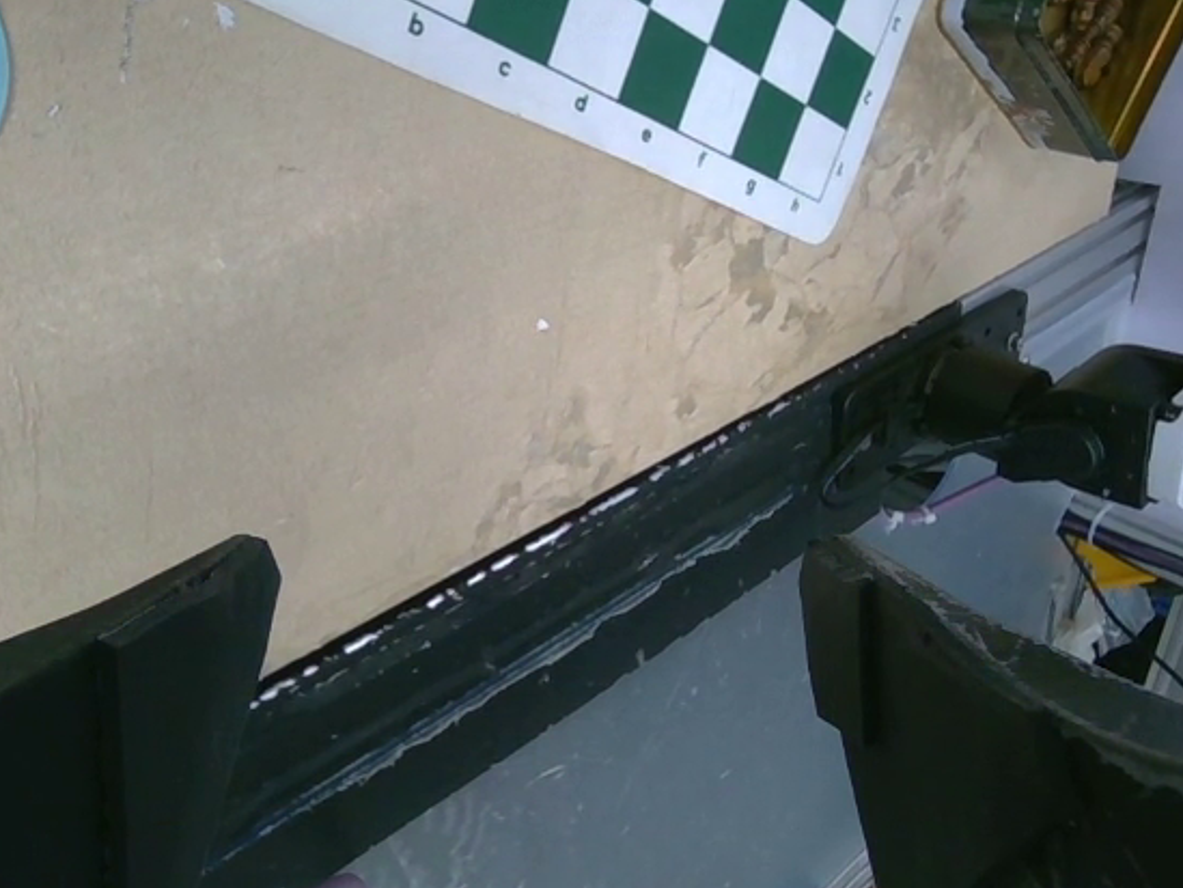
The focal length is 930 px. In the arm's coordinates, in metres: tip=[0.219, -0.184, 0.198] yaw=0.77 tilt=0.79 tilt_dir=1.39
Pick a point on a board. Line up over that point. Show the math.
Board: at (669, 11)
Where the gripper would land: (174, 290)
Error right in the picture: about 0.198 m
Error up in the picture: about 0.079 m
Picture right, in the arm's axes = (cos(yaw), sin(yaw)) = (cos(0.77), sin(0.77)) = (0.718, 0.696)
Picture up, in the arm's axes = (-sin(yaw), cos(yaw)) = (-0.696, 0.718)
Move = error right * picture right + error up * picture up = 0.198 * (0.718, 0.696) + 0.079 * (-0.696, 0.718) = (0.087, 0.195) m
New position = tip + move = (0.219, -0.184) + (0.087, 0.195) = (0.306, 0.011) m
Distance to move = sqrt(0.087^2 + 0.195^2) = 0.214 m
Already lined up (within 0.02 m)? 0.214 >= 0.02, so no
